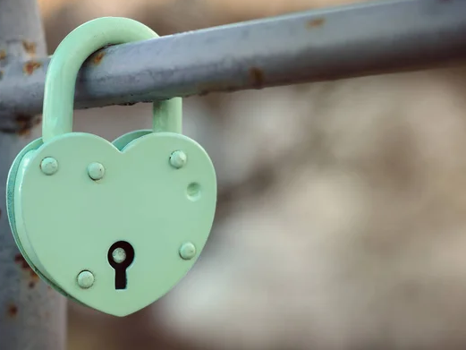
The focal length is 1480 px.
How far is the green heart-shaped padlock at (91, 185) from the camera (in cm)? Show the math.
Opposite edges: (110, 18), (110, 315)
Actual size ≈ 8.8 cm
Size in the image = 315 - 18 = 297 px
Distance = focal length × actual size / size in the image = 1480 × 8.8 / 297 = 43.9 cm
